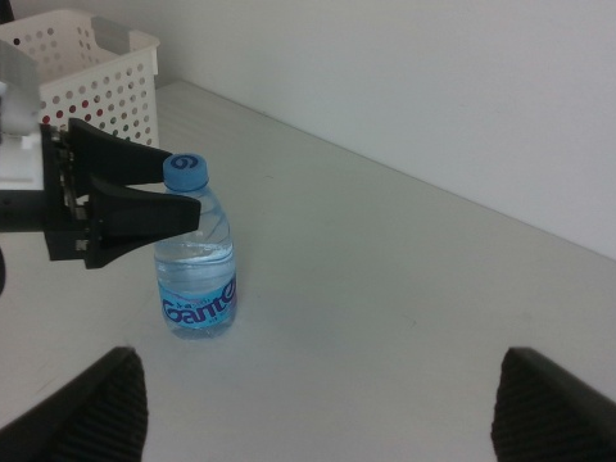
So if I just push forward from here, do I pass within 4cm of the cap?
nope
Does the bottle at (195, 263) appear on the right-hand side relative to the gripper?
nope
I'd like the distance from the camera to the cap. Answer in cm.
41.3
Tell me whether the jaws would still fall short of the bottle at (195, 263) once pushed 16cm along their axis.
yep
